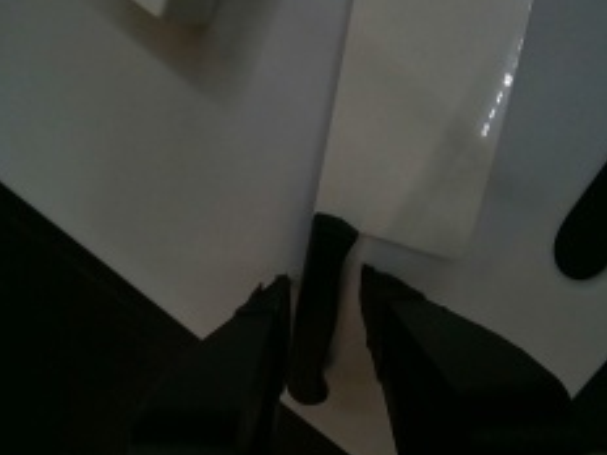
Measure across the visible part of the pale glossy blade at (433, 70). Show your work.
Actual span ~ 5.4 cm
Opposite edges: (346, 53), (508, 86)
Span in pixels = sqrt((508 - 346)**2 + (86 - 53)**2) = 165 px
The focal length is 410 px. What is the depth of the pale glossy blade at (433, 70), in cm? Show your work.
Depth = focal length * actual span / span in pixels = 410 * 5.4 / 165 = 13.4 cm
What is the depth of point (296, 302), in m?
0.160
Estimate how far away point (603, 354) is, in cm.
15.7
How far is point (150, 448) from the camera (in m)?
0.071
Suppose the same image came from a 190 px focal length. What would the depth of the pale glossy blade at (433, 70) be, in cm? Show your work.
Depth = focal length * actual span / span in pixels = 190 * 5.4 / 165 = 6.2 cm
